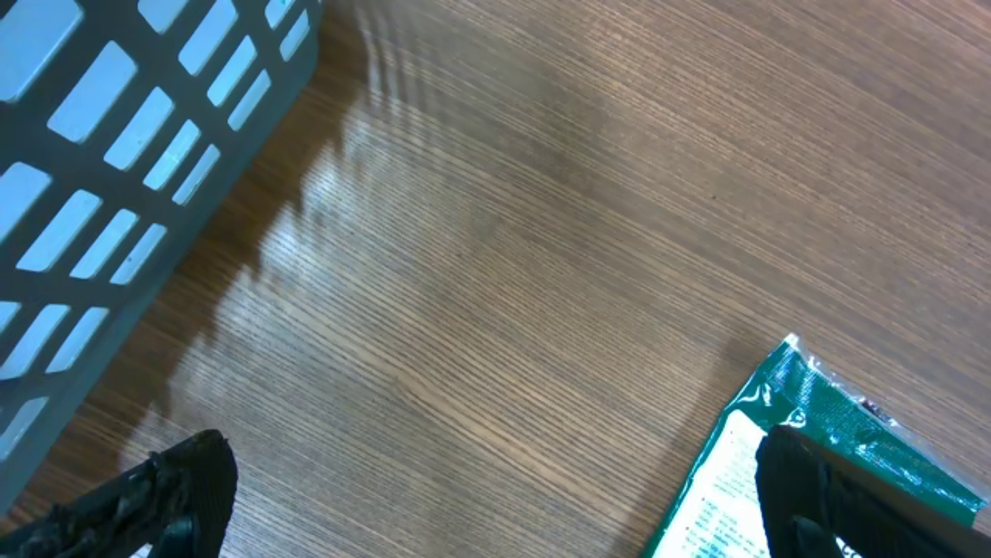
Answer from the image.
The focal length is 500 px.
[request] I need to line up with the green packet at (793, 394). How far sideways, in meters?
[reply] Best guess: 0.148 m to the right.
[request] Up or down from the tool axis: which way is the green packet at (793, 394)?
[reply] It's down.
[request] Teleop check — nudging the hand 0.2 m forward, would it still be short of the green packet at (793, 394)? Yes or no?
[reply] No.
